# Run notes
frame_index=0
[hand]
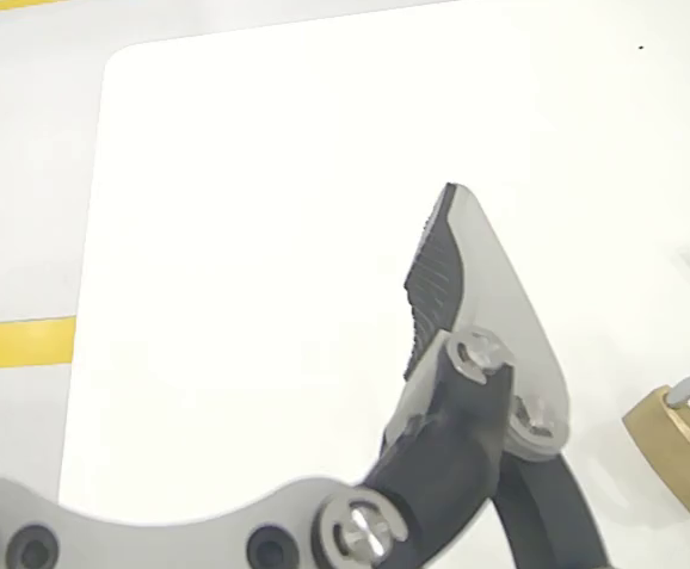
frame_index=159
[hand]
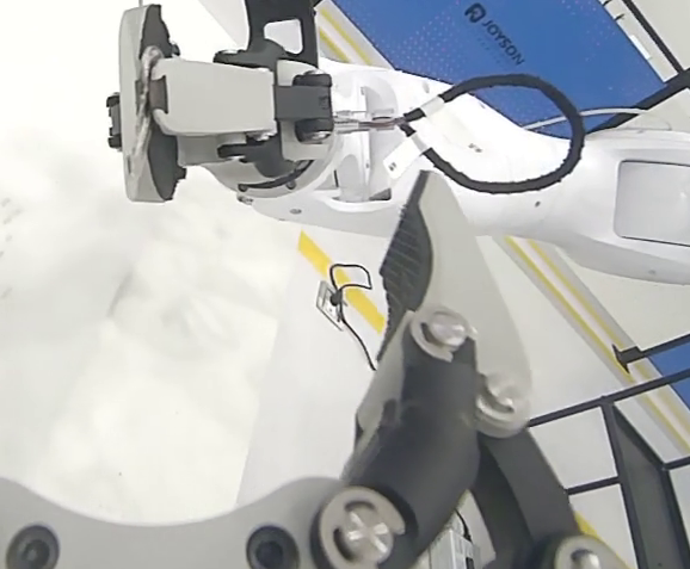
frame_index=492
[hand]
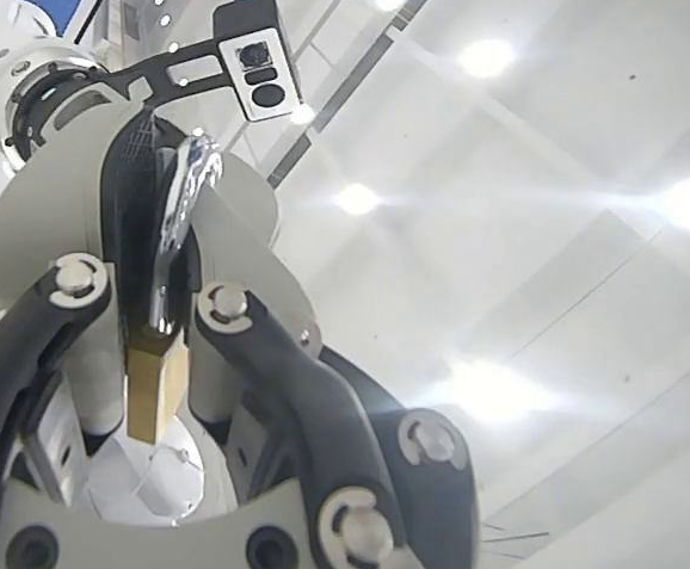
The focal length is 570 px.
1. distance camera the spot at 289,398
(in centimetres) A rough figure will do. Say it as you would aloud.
eight centimetres
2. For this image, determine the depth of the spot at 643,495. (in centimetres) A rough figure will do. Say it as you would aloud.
four hundred nineteen centimetres
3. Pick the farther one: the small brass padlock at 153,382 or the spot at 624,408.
the spot at 624,408
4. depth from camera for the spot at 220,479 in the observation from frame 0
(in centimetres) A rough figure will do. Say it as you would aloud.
twenty-eight centimetres
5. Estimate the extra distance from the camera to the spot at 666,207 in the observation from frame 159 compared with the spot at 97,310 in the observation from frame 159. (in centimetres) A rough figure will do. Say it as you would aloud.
eight centimetres
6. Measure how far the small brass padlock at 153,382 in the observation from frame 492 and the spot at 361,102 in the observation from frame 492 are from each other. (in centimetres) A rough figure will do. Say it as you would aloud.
six hundred four centimetres
